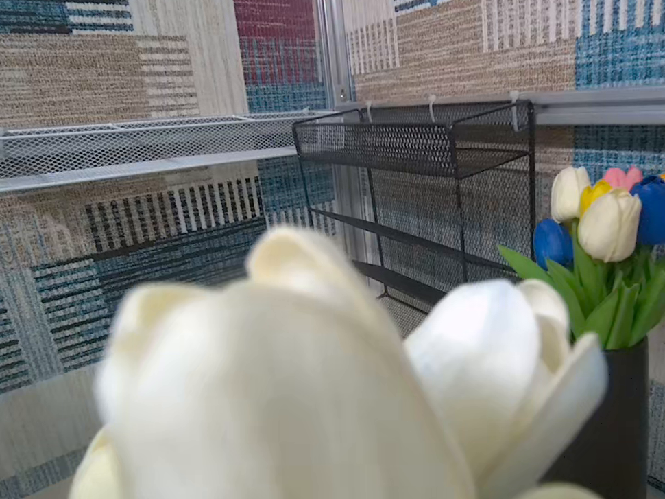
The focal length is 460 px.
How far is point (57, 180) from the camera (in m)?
0.531
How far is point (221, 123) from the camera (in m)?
0.650
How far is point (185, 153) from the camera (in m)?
0.635
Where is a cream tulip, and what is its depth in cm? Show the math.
Location: (607, 227)
Edges: (603, 260), (613, 190)
Size in pixels = sqrt((613 - 603)^2 + (260 - 190)^2) = 71 px
Actual size ≈ 4.3 cm
Distance = focal length * actual size / size in pixels = 460 * 4.3 / 71 = 27.9 cm
